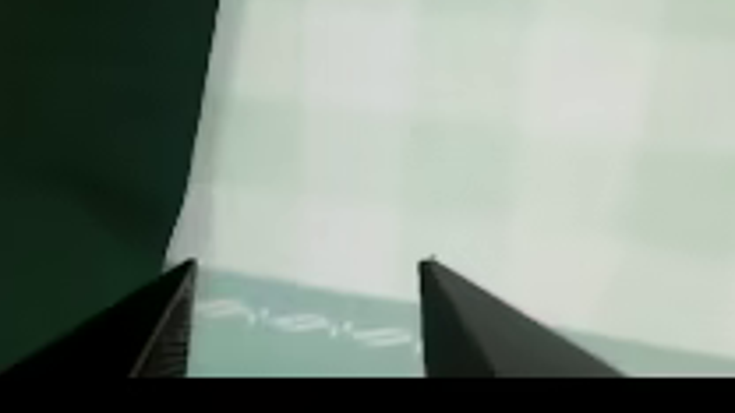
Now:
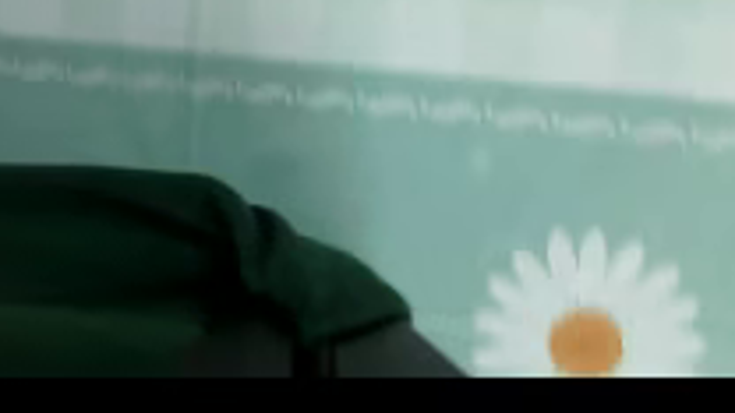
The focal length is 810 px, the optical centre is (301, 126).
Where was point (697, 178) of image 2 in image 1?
out of view
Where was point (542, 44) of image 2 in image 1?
[529, 274]
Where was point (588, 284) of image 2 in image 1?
out of view
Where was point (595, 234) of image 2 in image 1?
out of view
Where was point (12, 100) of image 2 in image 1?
out of view
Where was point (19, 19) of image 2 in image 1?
out of view
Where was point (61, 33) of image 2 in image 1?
out of view
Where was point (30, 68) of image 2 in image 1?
out of view
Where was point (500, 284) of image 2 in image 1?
out of view
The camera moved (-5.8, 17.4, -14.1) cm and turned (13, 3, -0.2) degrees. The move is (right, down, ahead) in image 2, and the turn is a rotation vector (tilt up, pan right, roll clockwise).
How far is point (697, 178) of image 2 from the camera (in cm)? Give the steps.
Same point in image 1: out of view, so can't triangulate
Depth ≈ 43.2 cm
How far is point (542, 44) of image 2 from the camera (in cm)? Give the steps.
Same point in image 1: (529, 274)
Lens distortion: small
Without the rotation = (529, 274) rotated by (-13, -3, 0.2) degrees = (497, 473)
Parallax in y = 473 − 44 = 429 px
Pixels from centre = 473 − 126 = 347 px
Depth = (focal length × move down − pixels from centre × move ahead) ÷ parallax = (810 × 17.4 − 347 × (-14.1)) ÷ 429 = (14094 − (-4892.7)) ÷ 429 = 18986.7 ÷ 429 = 44.3 cm
